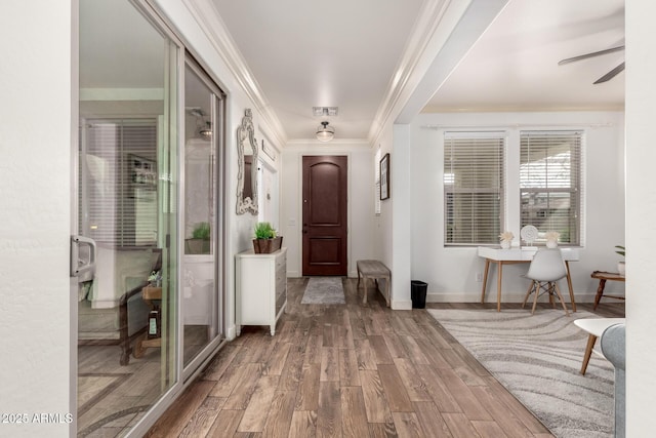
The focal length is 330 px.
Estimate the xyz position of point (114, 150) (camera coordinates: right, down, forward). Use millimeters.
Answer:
(-976, -314, 1521)

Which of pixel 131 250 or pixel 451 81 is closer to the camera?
pixel 131 250

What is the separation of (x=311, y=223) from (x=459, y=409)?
4.68m

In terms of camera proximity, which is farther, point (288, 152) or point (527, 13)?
point (288, 152)

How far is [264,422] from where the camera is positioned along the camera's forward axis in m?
1.80

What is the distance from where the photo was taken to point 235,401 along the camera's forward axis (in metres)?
2.01

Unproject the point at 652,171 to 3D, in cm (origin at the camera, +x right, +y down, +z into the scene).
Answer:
(55, -8, 57)

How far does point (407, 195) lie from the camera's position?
419 centimetres

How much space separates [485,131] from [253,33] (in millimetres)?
3336

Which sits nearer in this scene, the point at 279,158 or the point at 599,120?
the point at 599,120

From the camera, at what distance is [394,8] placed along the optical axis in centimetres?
241

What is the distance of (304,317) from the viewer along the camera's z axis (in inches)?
150

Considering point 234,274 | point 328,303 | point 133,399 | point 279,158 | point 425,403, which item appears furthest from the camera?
point 279,158

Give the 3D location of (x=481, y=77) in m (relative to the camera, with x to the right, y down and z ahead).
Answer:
(1.66, -1.54, 3.62)

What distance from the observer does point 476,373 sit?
94.0 inches

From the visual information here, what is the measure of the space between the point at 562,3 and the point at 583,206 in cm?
310

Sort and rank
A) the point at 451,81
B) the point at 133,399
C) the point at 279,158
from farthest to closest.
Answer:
the point at 279,158 → the point at 451,81 → the point at 133,399

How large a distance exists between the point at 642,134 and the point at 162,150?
6.68 feet

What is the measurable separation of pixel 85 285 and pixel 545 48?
3.86 meters

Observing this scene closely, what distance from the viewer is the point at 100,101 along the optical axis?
4.67 feet

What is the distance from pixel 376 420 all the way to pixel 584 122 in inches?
189

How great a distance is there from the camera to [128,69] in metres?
1.61

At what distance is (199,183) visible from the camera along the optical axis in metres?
2.52
